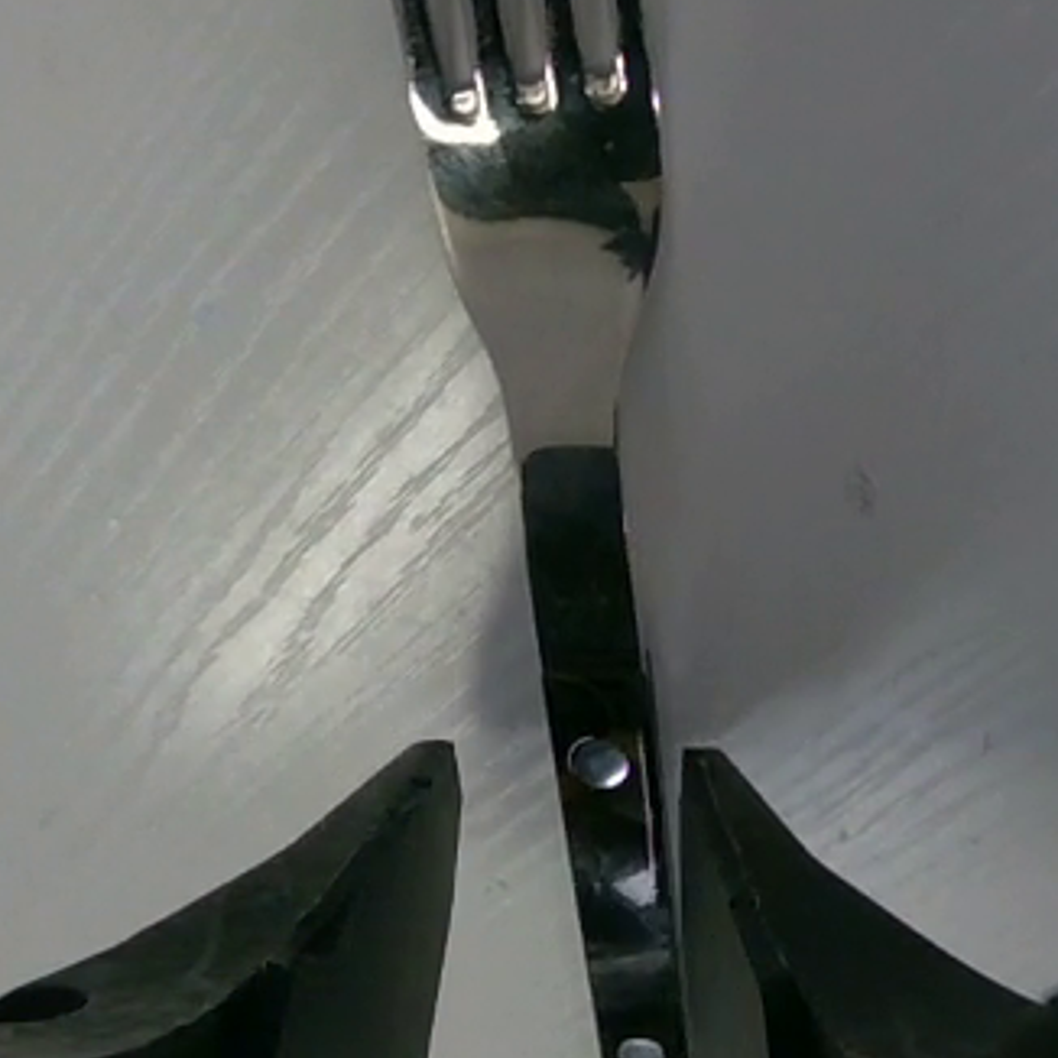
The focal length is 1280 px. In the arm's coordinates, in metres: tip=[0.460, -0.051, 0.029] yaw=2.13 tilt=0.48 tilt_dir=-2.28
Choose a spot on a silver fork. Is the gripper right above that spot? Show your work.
Silver fork: pixel (543, 160)
Spot straight below the gripper: (569, 760)
Error right in the image ≈ -0.002 m
Error up in the image ≈ 0.068 m
Image right, in the arm's axes = (cos(yaw), sin(yaw)) = (cos(2.13), sin(2.13)) = (-0.531, 0.848)
Image up, in the arm's axes = (-sin(yaw), cos(yaw)) = (-0.848, -0.531)
Move = error right × image right + error up × image up = -0.002 × (-0.531, 0.848) + 0.068 × (-0.848, -0.531) = (-0.057, -0.038) m
Goal = tip + move = (0.460, -0.051) + (-0.057, -0.038) = (0.403, -0.089) m
Length of the move = √((-0.057)² + (-0.038)²) = 0.069 m
Lined up (within 0.02 m)? 0.069 ≥ 0.02, so no
